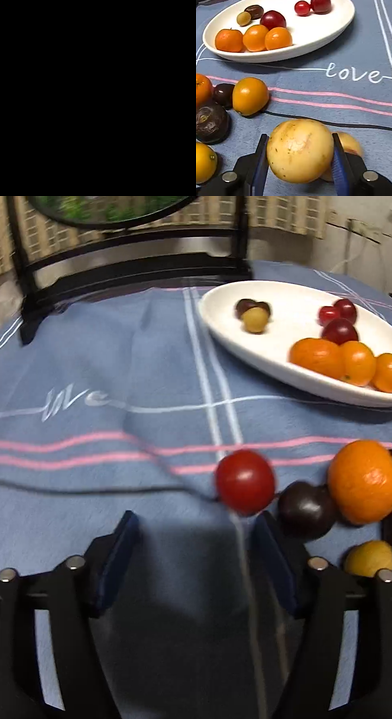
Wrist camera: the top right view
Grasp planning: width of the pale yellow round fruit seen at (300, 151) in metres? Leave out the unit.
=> 0.035
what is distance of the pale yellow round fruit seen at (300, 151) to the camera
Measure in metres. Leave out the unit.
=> 0.091
